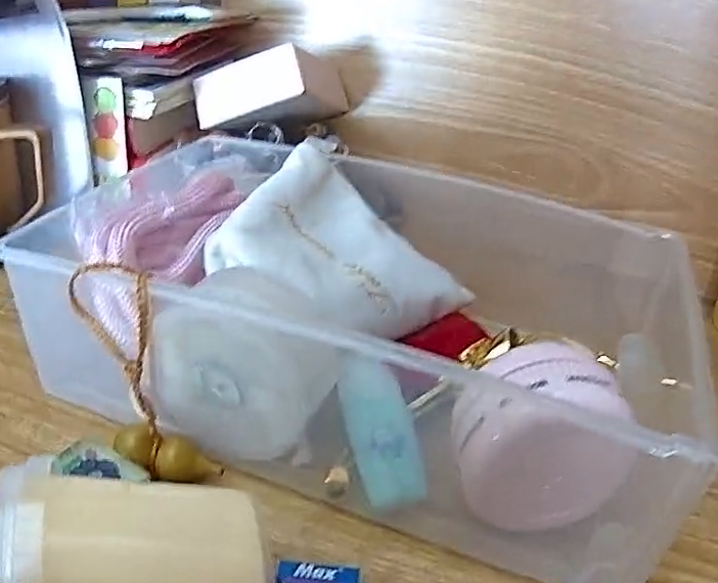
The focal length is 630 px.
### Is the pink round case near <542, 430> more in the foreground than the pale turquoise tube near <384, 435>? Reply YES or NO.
YES

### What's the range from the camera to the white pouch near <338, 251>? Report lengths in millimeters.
272 millimeters

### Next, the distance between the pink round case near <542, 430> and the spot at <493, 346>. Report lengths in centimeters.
10.4 centimeters

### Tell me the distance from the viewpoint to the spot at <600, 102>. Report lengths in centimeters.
37.2 centimeters

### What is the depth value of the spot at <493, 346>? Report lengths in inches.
10.3 inches

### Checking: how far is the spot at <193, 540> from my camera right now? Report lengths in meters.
0.133 meters

